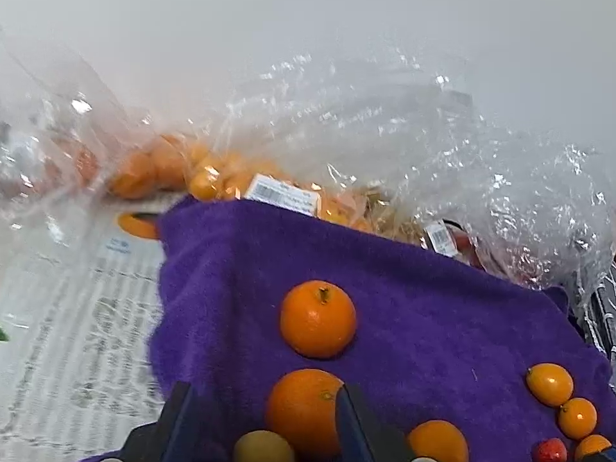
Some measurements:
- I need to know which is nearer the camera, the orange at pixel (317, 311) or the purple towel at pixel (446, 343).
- The orange.
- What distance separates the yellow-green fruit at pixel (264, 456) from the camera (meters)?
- ~0.139 m.
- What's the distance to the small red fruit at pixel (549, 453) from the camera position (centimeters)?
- ~18.1 cm.
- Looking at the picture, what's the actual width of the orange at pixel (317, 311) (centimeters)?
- ~4.1 cm.
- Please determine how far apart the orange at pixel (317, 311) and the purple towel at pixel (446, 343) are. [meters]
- ~0.125 m.
